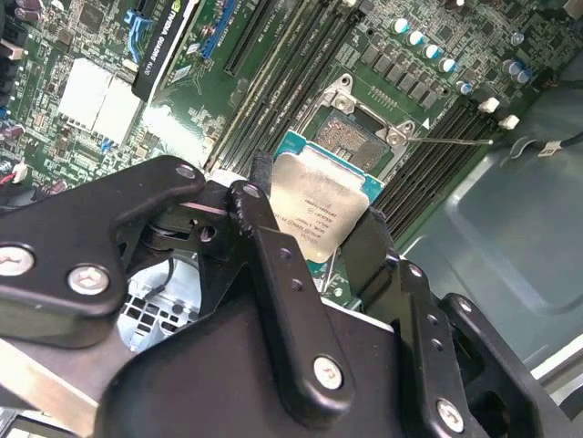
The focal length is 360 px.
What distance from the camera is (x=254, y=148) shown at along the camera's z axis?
26.0 centimetres

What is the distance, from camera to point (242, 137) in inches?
10.06

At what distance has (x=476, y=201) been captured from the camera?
26.1 cm

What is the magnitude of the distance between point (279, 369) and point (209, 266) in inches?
1.98

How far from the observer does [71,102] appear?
0.772 ft

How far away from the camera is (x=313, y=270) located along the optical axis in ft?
0.532

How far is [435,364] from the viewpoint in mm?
78

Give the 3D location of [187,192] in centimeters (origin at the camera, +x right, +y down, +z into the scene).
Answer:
(-2.8, -0.7, 9.8)

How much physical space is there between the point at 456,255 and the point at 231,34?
0.689 feet

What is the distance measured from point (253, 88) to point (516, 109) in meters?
0.186

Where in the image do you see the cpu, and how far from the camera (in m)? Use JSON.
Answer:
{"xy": [320, 205], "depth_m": 0.145}

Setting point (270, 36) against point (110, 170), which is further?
point (110, 170)

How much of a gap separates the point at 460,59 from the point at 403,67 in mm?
39

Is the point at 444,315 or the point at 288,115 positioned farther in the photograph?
the point at 288,115

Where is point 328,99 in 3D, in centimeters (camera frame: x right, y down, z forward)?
(2.6, -8.1, 24.6)

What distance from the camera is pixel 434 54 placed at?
0.747ft

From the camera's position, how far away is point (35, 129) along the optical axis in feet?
0.823

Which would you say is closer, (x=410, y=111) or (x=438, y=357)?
(x=438, y=357)
